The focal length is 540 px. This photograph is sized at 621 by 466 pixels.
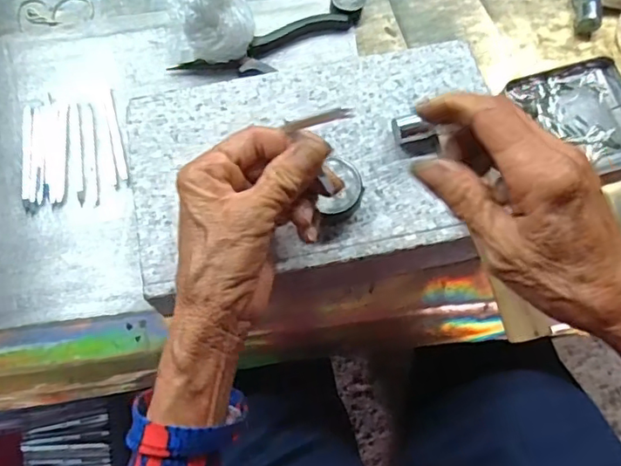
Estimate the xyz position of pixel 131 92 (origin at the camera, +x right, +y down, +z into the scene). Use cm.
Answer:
(-15.3, -12.0, 45.0)

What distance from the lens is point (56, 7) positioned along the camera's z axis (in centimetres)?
47.8

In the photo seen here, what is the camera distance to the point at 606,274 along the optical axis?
233 mm

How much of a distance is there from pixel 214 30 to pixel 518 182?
28.5cm

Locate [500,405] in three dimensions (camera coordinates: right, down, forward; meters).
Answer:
(0.155, 0.141, 0.465)

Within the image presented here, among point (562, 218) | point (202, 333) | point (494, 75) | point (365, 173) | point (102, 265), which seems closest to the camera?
point (562, 218)

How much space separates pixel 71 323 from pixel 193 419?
0.589 ft

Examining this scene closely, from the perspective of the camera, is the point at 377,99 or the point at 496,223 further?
the point at 377,99

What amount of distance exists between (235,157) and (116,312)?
0.185m

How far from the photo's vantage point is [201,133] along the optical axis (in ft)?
1.171

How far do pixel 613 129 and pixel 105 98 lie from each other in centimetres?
42.2

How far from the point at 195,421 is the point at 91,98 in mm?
305

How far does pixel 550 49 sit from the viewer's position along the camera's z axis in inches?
18.90

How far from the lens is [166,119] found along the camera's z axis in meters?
0.358

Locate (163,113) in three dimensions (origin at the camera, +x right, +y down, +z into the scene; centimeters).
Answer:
(-10.0, -8.1, 35.9)

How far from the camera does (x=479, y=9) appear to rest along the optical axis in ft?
1.606

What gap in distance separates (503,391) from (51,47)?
1.620ft

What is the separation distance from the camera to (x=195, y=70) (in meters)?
0.456

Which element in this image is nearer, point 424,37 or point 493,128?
point 493,128

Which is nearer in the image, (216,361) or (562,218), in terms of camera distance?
(562,218)

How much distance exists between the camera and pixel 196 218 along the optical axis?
26.3 centimetres

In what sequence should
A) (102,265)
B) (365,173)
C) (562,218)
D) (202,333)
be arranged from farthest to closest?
(102,265) → (365,173) → (202,333) → (562,218)

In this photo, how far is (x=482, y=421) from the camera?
45.5cm
